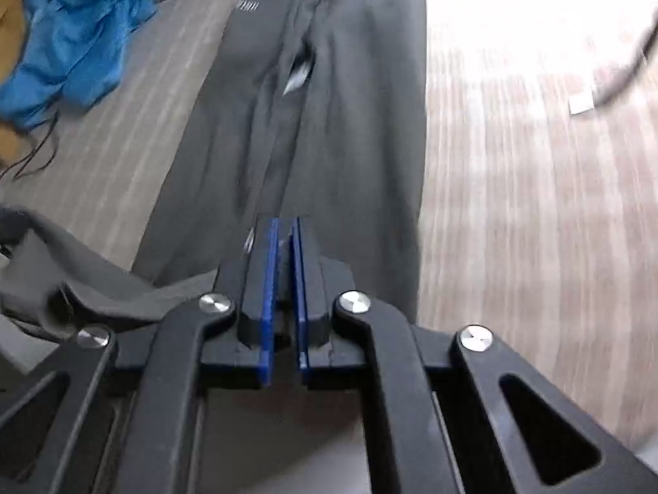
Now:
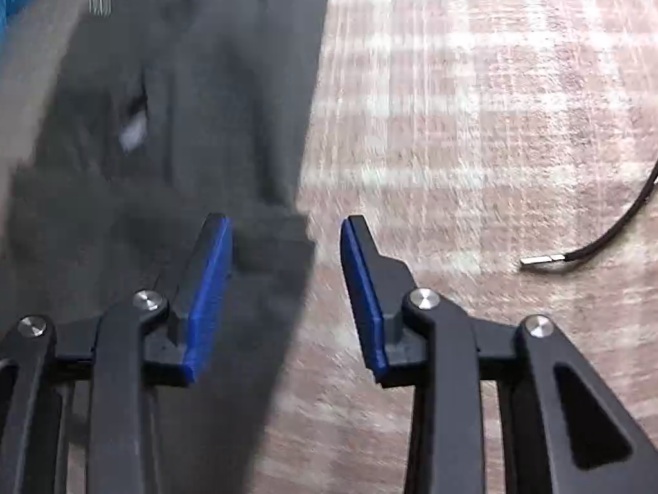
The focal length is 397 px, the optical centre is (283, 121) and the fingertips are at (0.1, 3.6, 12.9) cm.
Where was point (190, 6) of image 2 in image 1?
out of view
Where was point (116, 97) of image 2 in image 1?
[281, 56]
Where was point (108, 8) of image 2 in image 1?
[255, 5]
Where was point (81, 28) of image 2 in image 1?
[232, 19]
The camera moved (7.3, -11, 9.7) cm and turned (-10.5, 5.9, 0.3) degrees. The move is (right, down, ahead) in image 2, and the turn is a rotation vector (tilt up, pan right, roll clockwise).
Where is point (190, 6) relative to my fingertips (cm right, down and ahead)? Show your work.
Match in image 1: out of view, so can't triangulate
Depth by eye ~ 25.6 cm
Right of the camera ~ -6.3 cm
Down from the camera ~ -7.8 cm
From the fingertips = (right, down, depth) - fingertips = (-6.3, -7.8, 25.6) - (0.1, 3.6, 12.9) = (-6.4, -11.4, 12.7) cm
Between the fingers? no
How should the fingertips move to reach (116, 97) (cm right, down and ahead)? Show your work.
Match in image 1: (281, 56)
Lens distortion: too large to triangulate
Depth by eye ~ 24.7 cm
Right of the camera ~ -11.1 cm
Down from the camera ~ -1.6 cm
From the fingertips = (right, down, depth) - fingertips = (-11.1, -1.6, 24.7) - (0.1, 3.6, 12.9) = (-11.2, -5.2, 11.8) cm
Between the fingers? no
